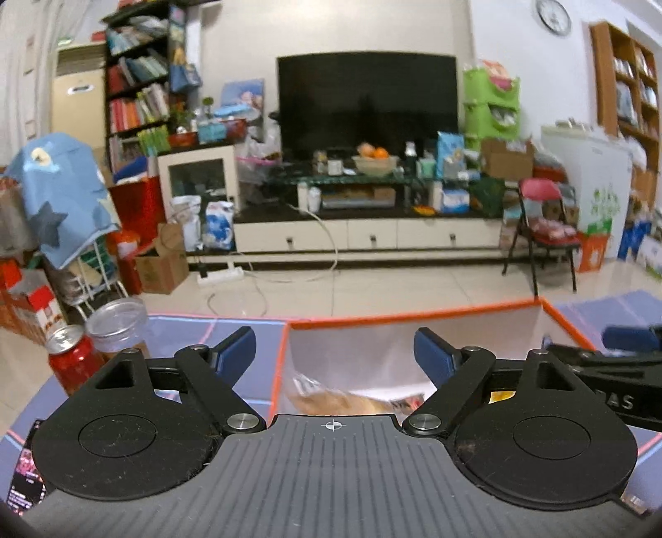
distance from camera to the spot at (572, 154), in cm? 137.1
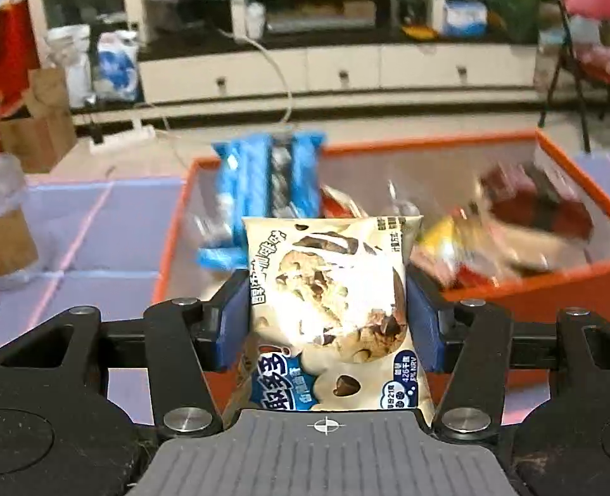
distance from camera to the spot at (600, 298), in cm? 23.4
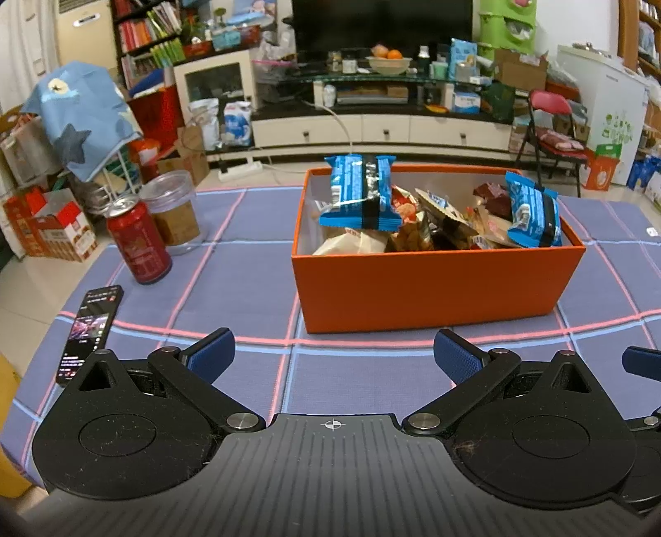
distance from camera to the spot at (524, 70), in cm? 121.9
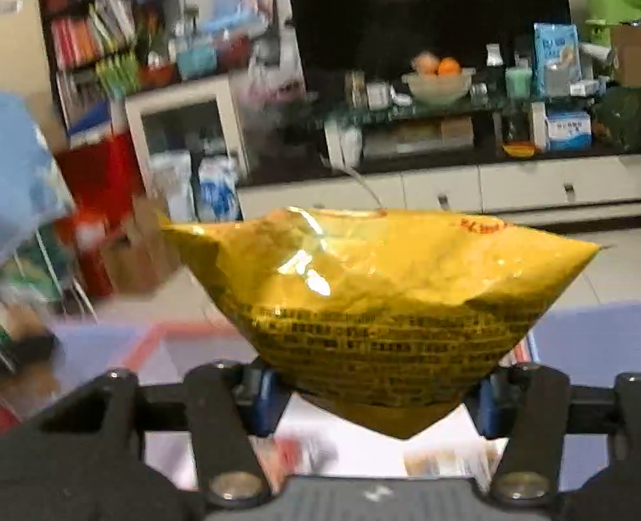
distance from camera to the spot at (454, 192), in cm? 145.9
